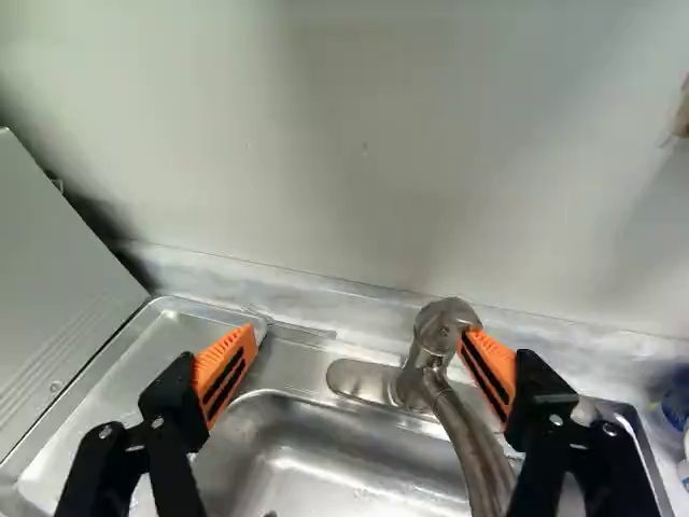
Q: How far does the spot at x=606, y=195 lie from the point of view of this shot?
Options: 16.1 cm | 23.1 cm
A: 23.1 cm
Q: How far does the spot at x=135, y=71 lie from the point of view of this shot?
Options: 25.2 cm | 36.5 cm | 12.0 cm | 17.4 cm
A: 25.2 cm
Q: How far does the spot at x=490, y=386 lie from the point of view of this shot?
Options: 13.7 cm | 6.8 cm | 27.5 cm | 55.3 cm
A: 13.7 cm
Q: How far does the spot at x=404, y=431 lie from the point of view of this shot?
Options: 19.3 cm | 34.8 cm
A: 34.8 cm
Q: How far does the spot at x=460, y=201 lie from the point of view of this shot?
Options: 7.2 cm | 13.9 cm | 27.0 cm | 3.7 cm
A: 27.0 cm
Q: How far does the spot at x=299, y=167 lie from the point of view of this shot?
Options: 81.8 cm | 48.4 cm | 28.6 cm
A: 28.6 cm
